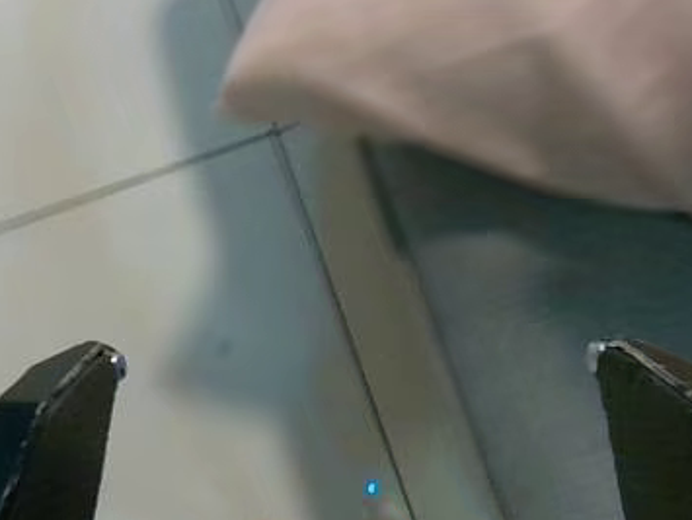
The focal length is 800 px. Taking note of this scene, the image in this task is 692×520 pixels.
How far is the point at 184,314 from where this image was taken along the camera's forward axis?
676 millimetres

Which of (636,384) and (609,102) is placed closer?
(636,384)

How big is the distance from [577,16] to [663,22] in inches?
0.87

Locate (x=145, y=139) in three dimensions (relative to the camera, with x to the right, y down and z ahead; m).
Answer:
(-0.177, -0.106, 0.697)

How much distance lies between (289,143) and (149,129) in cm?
12.4

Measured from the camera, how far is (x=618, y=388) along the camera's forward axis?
4.28 inches

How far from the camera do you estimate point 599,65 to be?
232 mm

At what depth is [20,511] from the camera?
7.4cm

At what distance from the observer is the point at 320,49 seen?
0.936ft

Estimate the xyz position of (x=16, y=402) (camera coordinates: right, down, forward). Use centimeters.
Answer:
(-3.6, 1.6, 8.5)

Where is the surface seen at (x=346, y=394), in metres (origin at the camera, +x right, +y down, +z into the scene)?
(-0.001, 0.115, 0.680)

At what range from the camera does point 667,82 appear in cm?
23.0

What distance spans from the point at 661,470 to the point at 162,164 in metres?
0.641

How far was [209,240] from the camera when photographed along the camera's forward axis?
2.249 ft

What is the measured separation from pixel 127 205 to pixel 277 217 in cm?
13.1

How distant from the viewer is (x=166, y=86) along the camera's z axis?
707 millimetres

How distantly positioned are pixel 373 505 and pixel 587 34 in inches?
20.45

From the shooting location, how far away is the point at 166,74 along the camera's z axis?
709 millimetres

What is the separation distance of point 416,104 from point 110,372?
0.631ft
